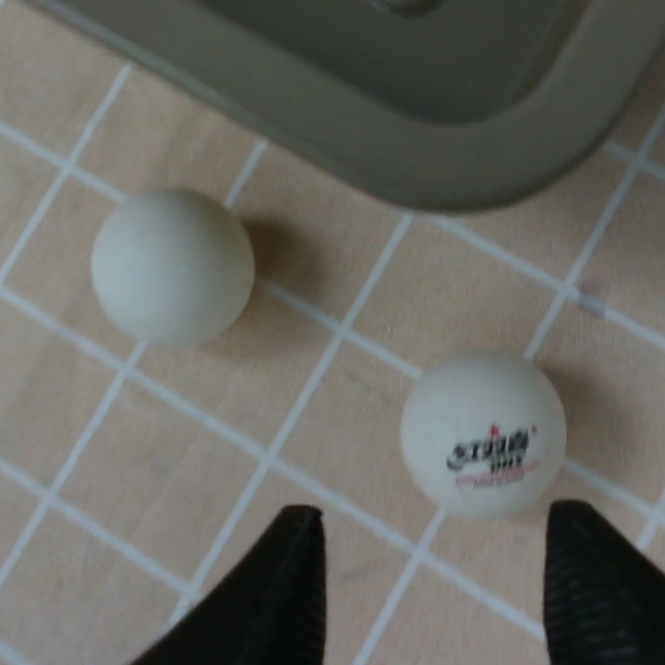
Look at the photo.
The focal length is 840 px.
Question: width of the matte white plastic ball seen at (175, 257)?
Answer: 0.039 m

